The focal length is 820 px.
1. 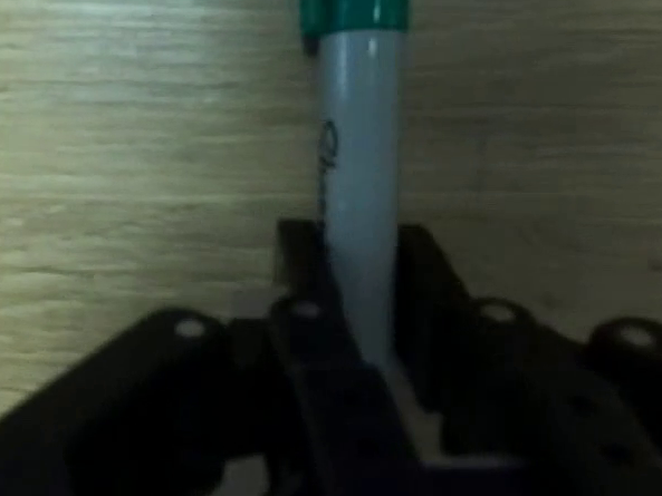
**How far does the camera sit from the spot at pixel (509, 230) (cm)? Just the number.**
19.3

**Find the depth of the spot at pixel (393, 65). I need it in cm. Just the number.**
15.9

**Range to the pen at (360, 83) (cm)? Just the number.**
15.7

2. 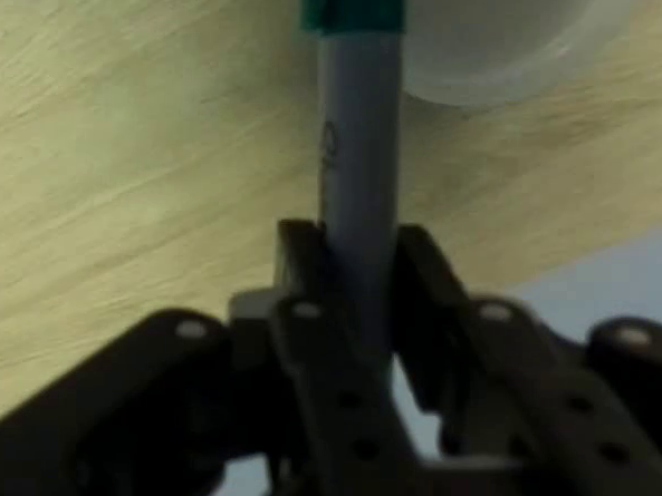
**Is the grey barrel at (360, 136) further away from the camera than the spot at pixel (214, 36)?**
nope

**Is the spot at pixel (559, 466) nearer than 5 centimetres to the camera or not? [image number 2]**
nope

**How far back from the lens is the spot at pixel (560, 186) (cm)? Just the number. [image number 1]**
19.3

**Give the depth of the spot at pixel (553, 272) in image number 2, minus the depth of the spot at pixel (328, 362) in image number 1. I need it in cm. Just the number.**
44.0

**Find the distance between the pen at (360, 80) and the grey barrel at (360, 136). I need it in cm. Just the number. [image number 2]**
1.0

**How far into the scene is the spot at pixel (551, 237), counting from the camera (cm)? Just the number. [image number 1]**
19.5

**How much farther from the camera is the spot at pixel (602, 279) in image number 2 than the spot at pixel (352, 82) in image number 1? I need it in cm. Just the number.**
40.5

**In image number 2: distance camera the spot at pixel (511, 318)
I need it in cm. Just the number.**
13.3

